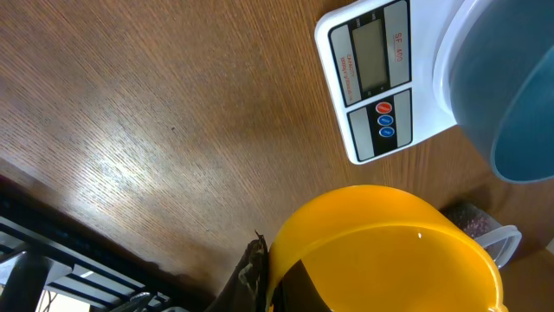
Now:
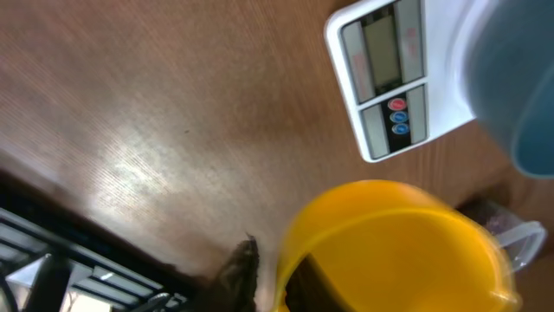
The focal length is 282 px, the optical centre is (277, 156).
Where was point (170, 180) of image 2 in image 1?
[156, 177]
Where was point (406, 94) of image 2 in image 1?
[393, 97]
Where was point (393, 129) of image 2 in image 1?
[380, 132]
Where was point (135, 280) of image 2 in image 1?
[116, 279]
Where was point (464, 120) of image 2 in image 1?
[448, 125]
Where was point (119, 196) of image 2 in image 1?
[102, 192]
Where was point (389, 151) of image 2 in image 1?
[376, 153]
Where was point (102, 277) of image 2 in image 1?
[82, 275]
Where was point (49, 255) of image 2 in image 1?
[26, 252]
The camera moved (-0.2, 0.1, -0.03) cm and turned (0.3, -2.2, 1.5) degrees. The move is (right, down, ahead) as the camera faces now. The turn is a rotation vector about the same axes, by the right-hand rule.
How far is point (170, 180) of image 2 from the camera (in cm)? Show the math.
Match in image 1: (156, 177)
Lens distortion: small
With the camera's turn undone = (156, 177) rotated by (-0.3, 2.2, -1.5) degrees = (169, 181)
Disparity in x = 169 - 170 = -1 px, too small to triangulate
Depth ≈ 24.7 cm
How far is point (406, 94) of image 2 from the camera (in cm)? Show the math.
Match in image 1: (393, 97)
Lens distortion: small
With the camera's turn undone = (393, 97) rotated by (-0.3, 2.2, -1.5) degrees = (404, 94)
Disparity in x = 404 - 406 = -2 px, too small to triangulate
Depth ≈ 23.0 cm
